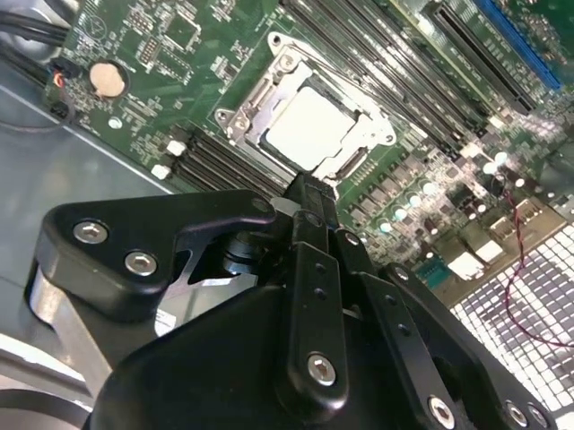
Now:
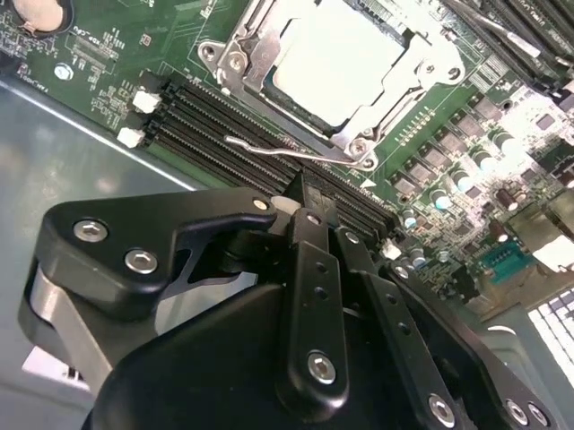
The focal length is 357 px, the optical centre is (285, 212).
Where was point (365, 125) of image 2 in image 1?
[329, 170]
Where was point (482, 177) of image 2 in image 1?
[412, 210]
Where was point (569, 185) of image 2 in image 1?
[470, 217]
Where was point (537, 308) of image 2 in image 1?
[454, 307]
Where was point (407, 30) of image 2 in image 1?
[356, 110]
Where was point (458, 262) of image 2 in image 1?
hidden
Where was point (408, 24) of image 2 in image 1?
[357, 106]
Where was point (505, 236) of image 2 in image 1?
[430, 254]
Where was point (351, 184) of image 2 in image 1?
hidden
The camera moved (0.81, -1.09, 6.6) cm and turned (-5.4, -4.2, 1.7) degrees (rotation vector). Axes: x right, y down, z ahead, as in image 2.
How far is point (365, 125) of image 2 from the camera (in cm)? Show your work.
Match in image 1: (329, 170)
Lens distortion: small
Without the rotation = (329, 170) rotated by (5.4, 4.2, -1.7) degrees = (355, 133)
Disparity in x = 355 - 365 = -10 px
Pixels from centre = 355 - 285 = 70 px
Depth = (focal length * move right - pixels from centre * move ahead) / disparity = (357 * 0.81 - 70 * 6.6) / (-10) = (289.17 - 462) / (-10) = -172.83 / (-10) = 17.3 cm
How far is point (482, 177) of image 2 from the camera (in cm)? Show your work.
Match in image 1: (412, 210)
Lens distortion: small
Without the rotation = (412, 210) rotated by (5.4, 4.2, -1.7) degrees = (443, 171)
Disparity in x = 443 - 482 = -39 px
Pixels from centre = 443 - 285 = 158 px
Depth = (focal length * move right - pixels from centre * move ahead) / disparity = (357 * 0.81 - 158 * 6.6) / (-39) = (289.17 - 1042.8) / (-39) = -753.63 / (-39) = 19.3 cm
